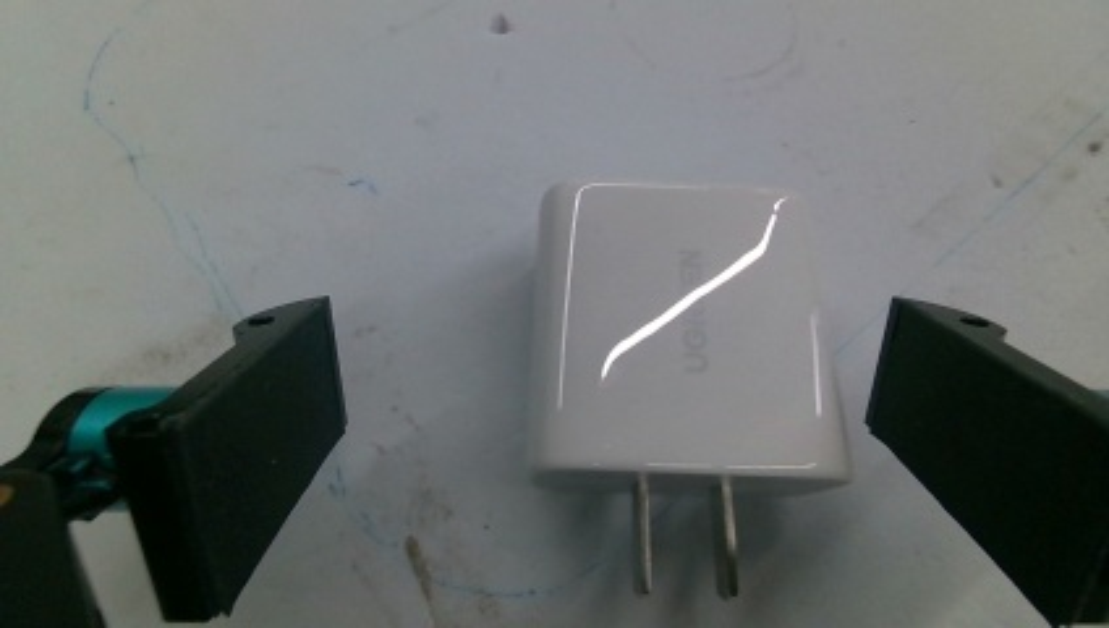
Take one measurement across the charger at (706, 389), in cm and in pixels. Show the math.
Physical size: about 4.4 cm
Edges: (533, 384), (836, 394)
Apparent size = sqrt((836 - 533)^2 + (394 - 384)^2) = 303 px
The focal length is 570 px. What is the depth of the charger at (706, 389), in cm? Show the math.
Depth = focal length * physical size / apparent size = 570 * 4.4 / 303 = 8.3 cm
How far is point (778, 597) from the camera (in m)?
0.096
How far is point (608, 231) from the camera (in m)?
0.091
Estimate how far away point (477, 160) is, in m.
0.128
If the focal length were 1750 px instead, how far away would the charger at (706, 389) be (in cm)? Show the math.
Depth = focal length * physical size / apparent size = 1750 * 4.4 / 303 = 25.4 cm
